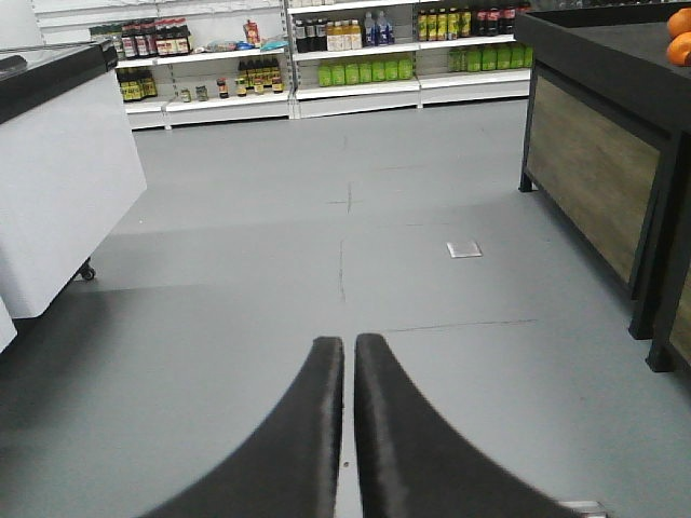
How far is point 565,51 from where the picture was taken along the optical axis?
169.4 centimetres

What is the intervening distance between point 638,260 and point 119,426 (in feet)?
4.725

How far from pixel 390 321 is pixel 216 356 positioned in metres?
0.545

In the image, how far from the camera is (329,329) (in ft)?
5.537

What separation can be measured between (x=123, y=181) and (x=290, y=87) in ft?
8.386

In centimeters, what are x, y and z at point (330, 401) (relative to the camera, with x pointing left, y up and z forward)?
(0.2, -2.6, 8.8)

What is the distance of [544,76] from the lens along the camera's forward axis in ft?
6.797

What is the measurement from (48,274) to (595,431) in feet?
4.466

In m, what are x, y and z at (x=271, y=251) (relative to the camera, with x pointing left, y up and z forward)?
(0.289, -0.037, 2.172)

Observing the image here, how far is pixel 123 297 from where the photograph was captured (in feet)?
6.421

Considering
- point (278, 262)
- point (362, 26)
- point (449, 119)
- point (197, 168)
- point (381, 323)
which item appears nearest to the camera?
point (381, 323)

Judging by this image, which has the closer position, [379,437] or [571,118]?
[379,437]

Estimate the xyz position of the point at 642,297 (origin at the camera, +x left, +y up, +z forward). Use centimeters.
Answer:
(-80.7, -14.6, 145.2)

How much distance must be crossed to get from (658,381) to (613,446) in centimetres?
26.9

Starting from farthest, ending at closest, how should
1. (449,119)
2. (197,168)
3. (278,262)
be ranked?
(449,119)
(197,168)
(278,262)

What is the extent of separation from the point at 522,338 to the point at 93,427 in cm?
119.6

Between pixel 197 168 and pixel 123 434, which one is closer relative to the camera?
pixel 123 434

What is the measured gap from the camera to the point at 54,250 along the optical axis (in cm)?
136.6

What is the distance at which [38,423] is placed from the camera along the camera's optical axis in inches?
56.40

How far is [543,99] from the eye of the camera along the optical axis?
2125 mm

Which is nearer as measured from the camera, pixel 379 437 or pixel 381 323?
pixel 379 437

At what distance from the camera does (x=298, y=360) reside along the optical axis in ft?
5.131

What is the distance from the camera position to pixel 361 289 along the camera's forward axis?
73.69 inches
